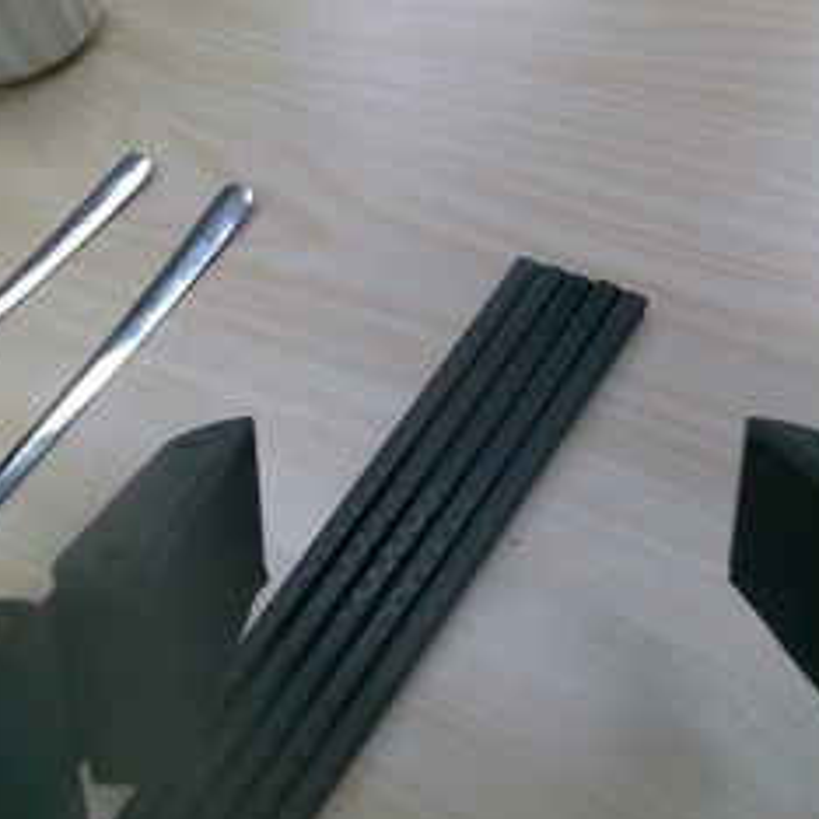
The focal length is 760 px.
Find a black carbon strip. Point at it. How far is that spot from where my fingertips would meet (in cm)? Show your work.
Where the fingertips would meet: pixel (492, 462), depth ≈ 11.2 cm
Black carbon strip: pixel (365, 603), depth ≈ 14.0 cm
Forward = object depth - fingertip depth = 14.0 - 11.2 = 2.8 cm
Right of the fingertips ≈ -2.1 cm
Down from the fingertips ≈ 2.8 cm
Straight-line distance = √(forward² + right² + down²) = √(2.8² + (-2.1)² + 2.8²) = 4.5 cm
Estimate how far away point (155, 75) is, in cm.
23.8
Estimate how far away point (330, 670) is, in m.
0.135
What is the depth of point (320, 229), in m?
0.196
